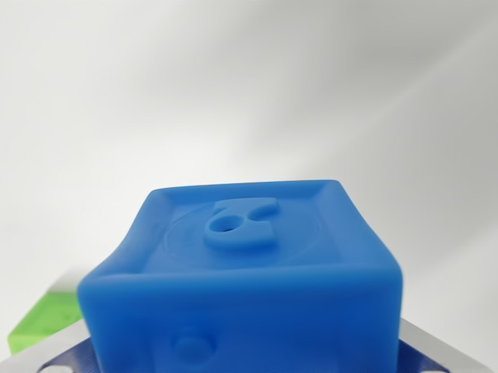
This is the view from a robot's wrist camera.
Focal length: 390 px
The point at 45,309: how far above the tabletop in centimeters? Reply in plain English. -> The point at 45,309 is 1.8cm above the tabletop.
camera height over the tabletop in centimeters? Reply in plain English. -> The lens's height over the tabletop is 26.7cm.
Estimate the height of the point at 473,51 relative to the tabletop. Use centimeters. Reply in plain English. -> The point at 473,51 is 0.0cm above the tabletop.
